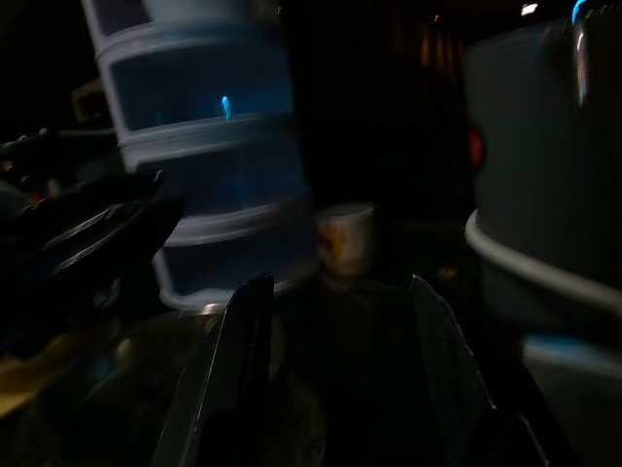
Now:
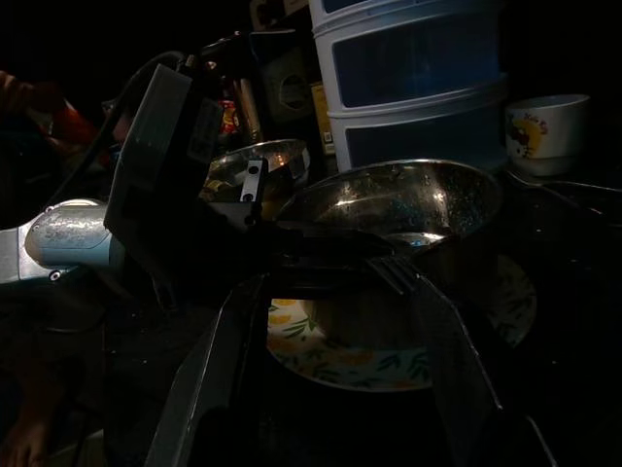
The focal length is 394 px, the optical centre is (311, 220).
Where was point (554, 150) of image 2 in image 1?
[354, 254]
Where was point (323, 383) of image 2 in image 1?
out of view
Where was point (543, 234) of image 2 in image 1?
[343, 345]
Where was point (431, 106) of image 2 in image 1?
[239, 221]
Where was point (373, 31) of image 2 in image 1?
[177, 152]
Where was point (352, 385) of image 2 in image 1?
out of view
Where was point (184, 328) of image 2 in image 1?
out of view
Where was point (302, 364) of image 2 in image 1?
out of view
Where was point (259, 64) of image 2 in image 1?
[71, 165]
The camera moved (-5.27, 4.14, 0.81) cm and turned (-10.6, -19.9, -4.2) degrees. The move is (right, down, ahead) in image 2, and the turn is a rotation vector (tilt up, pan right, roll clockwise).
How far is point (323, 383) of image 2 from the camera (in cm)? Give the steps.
Match in image 1: out of view, so can't triangulate
Depth by eye ≈ 20.7 cm
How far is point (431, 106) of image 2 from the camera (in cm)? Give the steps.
Match in image 1: (239, 221)
Lens distortion: small
Without the rotation = (239, 221) rotated by (10.6, 19.9, 4.2) degrees = (380, 146)
Shift in x = 380 - 431 = -51 px
Pixels from centre = 380 - 311 = 69 px
Depth = (focal length × move right - pixels from centre × move ahead) / shift = (394 × (-5.27) - 69 × 0.81) / (-51) = (-2076.38 - 55.89) / (-51) = -2132.27 / (-51) = 41.8 cm
